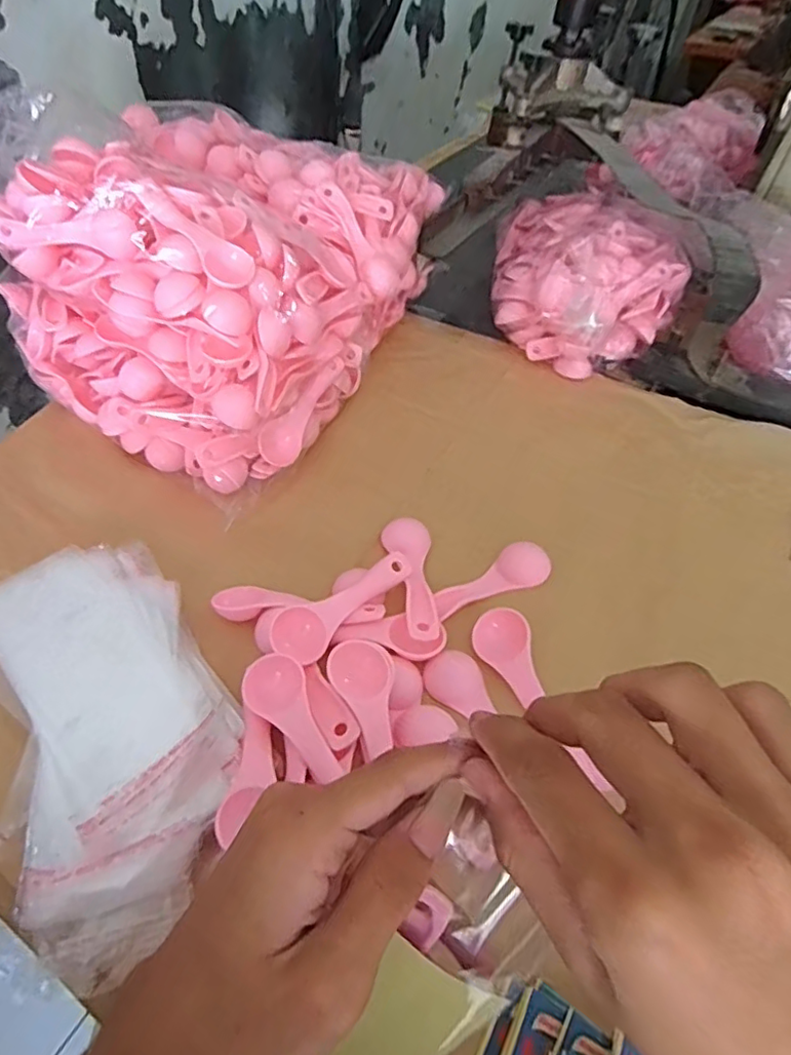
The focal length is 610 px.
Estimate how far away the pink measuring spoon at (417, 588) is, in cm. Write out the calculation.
Edge pixels: (399, 518), (436, 640)
True size across the view ~ 8.7 cm
Apparent size = sqrt((436 - 399)**2 + (640 - 518)**2) = 127 px
Depth = focal length * true size / apparent size = 610 * 8.7 / 127 = 41.8 cm
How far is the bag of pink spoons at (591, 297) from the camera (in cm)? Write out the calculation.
Edge pixels: (493, 278), (691, 278)
True size across the view ~ 21.0 cm
Apparent size = 691 - 493 = 198 px
Depth = focal length * true size / apparent size = 610 * 21.0 / 198 = 64.7 cm
